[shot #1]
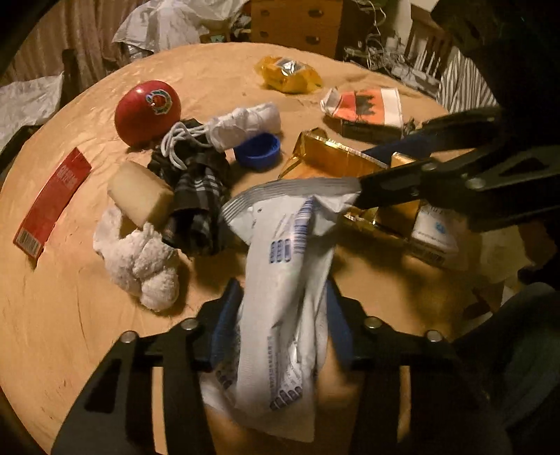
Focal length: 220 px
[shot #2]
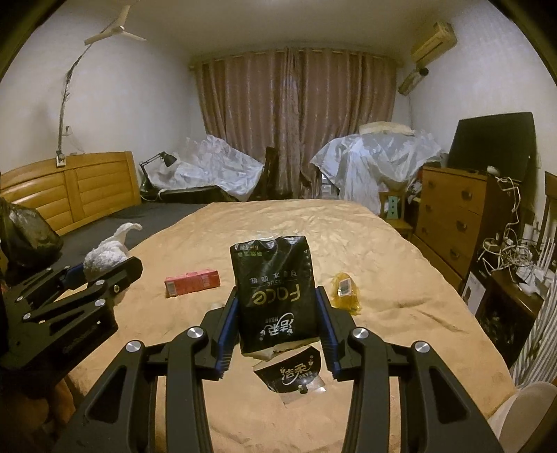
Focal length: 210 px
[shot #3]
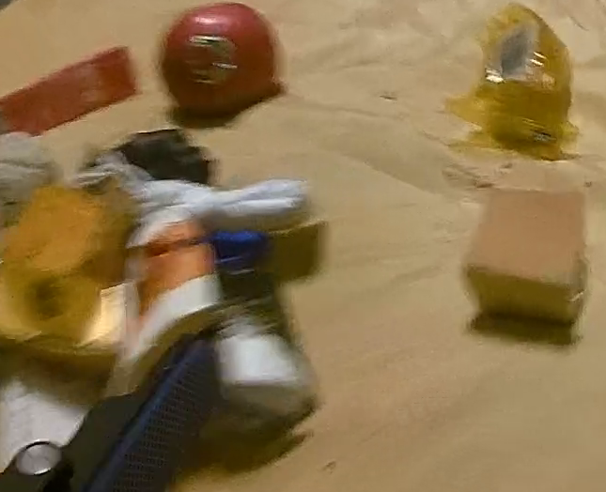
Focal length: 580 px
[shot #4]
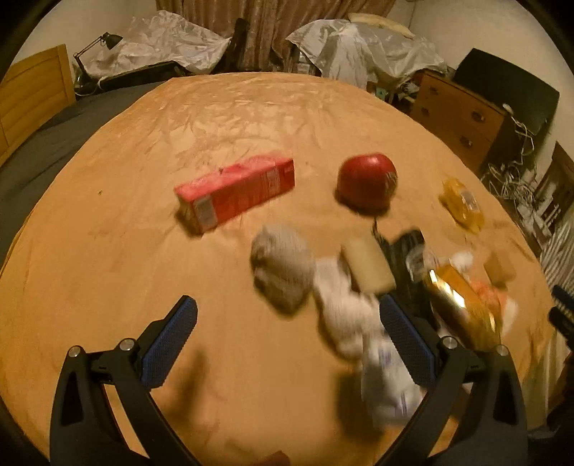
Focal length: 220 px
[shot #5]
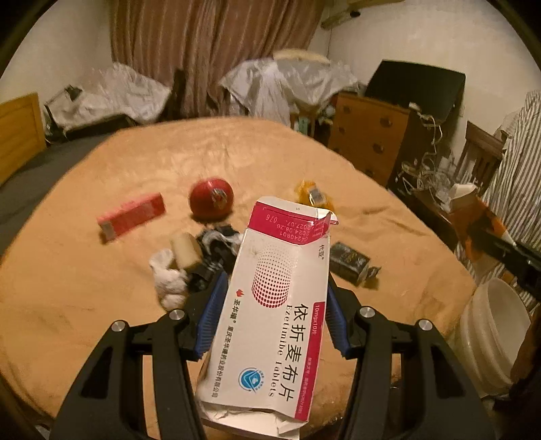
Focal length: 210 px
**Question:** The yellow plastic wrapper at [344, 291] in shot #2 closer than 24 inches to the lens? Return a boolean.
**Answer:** True

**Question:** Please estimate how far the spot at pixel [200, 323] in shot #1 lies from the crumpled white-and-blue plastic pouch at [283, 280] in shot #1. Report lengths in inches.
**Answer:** The distance is about 1.5 inches.

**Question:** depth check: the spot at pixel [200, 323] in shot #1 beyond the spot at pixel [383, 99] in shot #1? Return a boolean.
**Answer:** False

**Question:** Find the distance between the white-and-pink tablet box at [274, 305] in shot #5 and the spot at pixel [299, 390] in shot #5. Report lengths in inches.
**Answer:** Best guess: 1.7 inches.

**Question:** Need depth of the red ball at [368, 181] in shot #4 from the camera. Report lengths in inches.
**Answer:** 9.2 inches.

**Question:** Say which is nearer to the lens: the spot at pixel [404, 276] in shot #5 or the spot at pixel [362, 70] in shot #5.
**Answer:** Should be the spot at pixel [404, 276] in shot #5.

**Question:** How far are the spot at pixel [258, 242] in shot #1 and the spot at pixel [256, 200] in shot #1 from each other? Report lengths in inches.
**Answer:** I get 0.9 inches.

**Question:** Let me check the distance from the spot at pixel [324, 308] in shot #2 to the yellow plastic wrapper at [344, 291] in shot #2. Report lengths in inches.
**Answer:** It comes to 12.4 inches.

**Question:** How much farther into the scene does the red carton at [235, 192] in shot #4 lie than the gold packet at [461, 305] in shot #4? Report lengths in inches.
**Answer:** Roughly 3.8 inches.

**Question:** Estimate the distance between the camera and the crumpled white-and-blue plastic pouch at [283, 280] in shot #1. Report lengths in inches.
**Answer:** Roughly 3.1 inches from the viewpoint.

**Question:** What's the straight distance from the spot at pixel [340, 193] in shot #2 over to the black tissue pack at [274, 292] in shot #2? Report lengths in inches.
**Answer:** It comes to 79.8 inches.

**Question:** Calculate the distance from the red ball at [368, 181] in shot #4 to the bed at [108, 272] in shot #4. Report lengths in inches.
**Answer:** My estimate is 11.6 inches.

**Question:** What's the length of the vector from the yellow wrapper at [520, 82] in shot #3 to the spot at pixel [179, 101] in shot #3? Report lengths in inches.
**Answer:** ~7.6 inches

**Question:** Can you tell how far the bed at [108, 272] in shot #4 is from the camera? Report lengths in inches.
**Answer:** About 6.4 inches from the camera.

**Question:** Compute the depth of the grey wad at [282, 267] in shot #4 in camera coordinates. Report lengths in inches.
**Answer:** Around 6.7 inches.

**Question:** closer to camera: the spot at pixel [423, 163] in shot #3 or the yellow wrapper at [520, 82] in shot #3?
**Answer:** Looks like the yellow wrapper at [520, 82] in shot #3.

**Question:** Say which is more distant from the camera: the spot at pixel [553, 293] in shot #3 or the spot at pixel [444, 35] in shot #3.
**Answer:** The spot at pixel [444, 35] in shot #3, I'd say.

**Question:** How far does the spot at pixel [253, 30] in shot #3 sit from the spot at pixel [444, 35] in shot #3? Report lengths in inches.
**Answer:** Roughly 5.2 inches.

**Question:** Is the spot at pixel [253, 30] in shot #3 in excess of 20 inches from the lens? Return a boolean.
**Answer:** False

